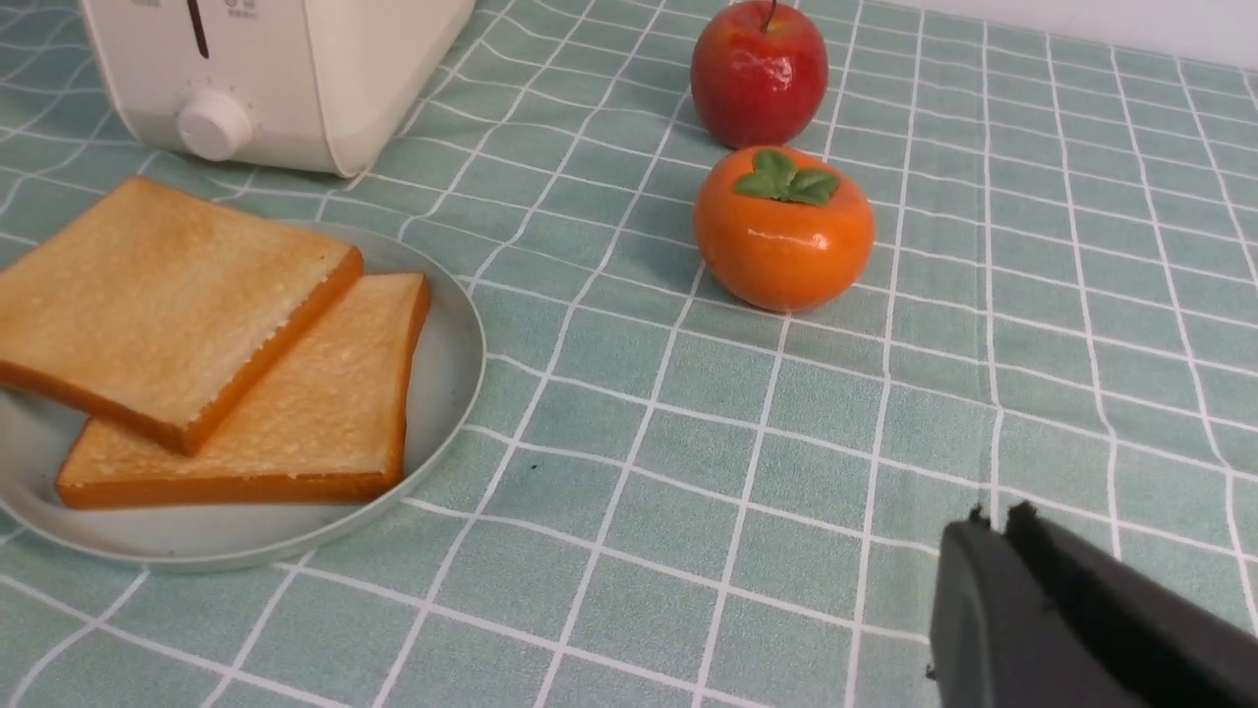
Prompt: how wide is the orange persimmon, more than 3.4cm? (Y/N)
Response: Y

Prompt: Which is closer to the camera if you compare the red apple and the orange persimmon? Reply in plain English.
Response: That's the orange persimmon.

Prompt: How long would a straight line from the toasted bread at x=168, y=296 to the plate at x=229, y=537 be? Reply in plain English.
Response: Around 10.6cm.

